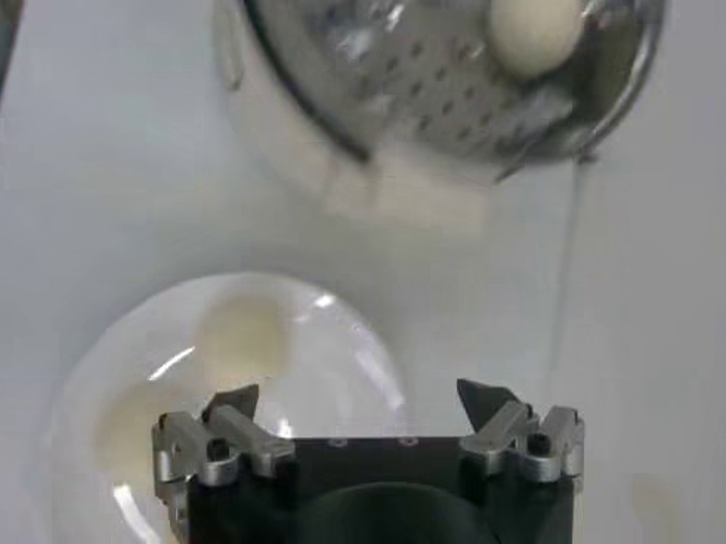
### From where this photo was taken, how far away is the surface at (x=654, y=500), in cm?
Roughly 45.0 cm.

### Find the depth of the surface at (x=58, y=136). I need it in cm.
Roughly 37.5 cm.

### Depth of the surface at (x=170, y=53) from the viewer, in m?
Roughly 0.413 m.

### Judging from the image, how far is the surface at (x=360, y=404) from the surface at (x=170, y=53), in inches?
Roughly 14.1 in.

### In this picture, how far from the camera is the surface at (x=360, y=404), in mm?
Roughly 466 mm.

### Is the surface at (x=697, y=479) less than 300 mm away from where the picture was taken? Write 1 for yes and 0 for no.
0

